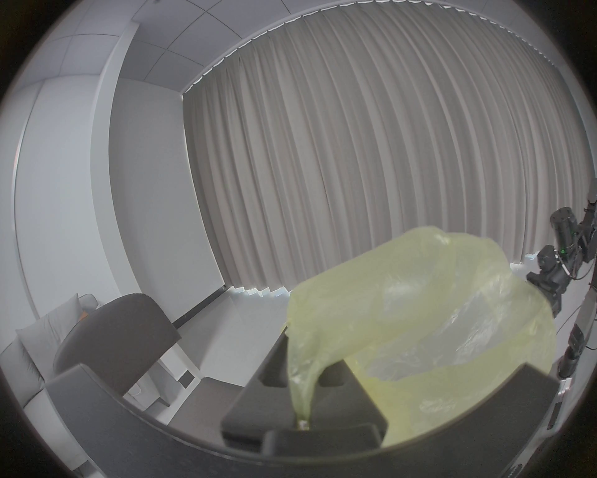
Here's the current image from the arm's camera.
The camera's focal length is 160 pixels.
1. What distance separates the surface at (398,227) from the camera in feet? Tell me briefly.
Around 3.7 feet.
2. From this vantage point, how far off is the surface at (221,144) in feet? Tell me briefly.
4.8 feet or so.
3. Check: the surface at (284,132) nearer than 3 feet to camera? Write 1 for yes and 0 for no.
0
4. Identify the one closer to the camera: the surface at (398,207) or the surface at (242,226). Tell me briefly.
Should be the surface at (398,207).
